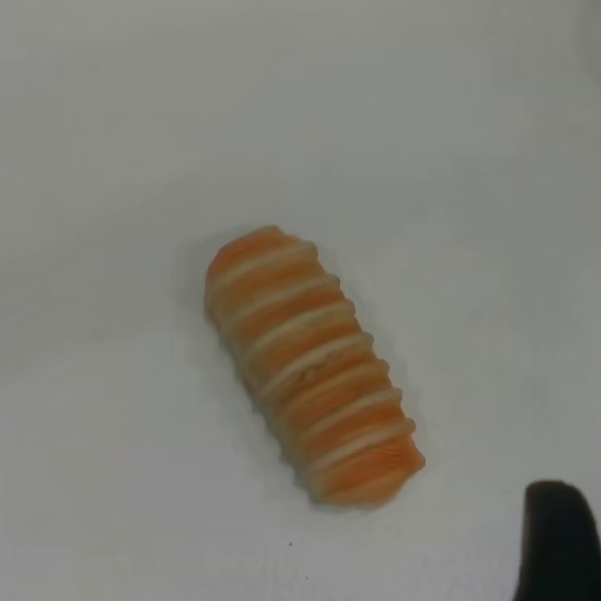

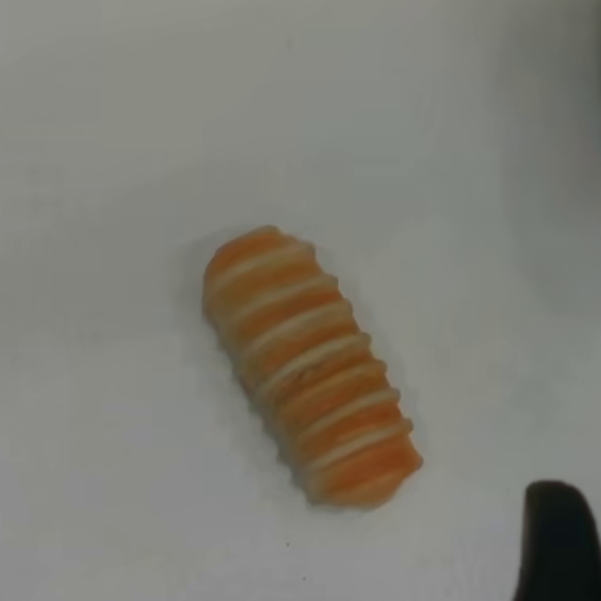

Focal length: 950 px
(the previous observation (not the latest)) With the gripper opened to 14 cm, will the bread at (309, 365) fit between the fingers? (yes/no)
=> Yes.
